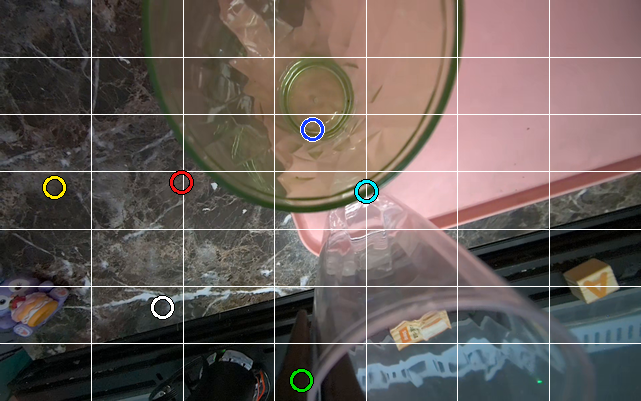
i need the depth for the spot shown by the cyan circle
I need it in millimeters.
69 millimetres
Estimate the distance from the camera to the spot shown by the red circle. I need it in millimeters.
219 millimetres
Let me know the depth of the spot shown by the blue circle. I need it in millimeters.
197 millimetres
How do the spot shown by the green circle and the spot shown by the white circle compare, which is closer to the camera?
the spot shown by the green circle
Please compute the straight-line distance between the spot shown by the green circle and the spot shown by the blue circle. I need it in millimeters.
169 millimetres
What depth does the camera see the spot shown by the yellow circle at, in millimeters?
226 millimetres
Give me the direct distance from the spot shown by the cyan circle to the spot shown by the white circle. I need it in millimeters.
296 millimetres
